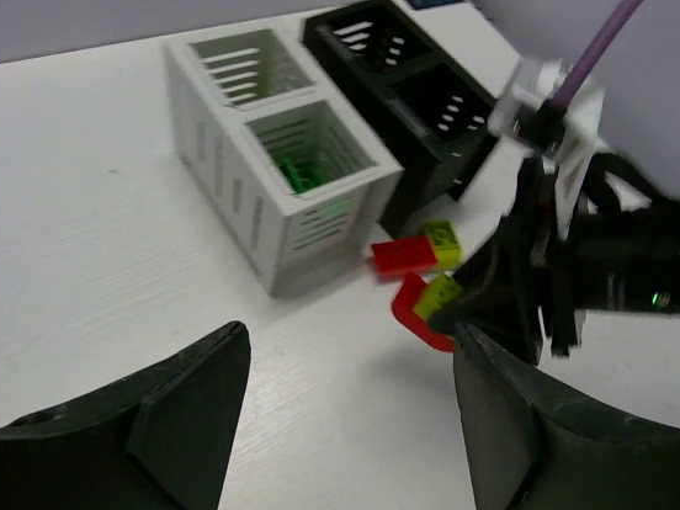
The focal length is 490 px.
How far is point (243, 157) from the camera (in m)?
0.350
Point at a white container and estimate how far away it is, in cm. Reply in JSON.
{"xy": [286, 101], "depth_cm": 38.1}
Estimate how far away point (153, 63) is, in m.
0.537
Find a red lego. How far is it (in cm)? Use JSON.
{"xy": [409, 255], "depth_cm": 47.8}
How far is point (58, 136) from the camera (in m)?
0.465
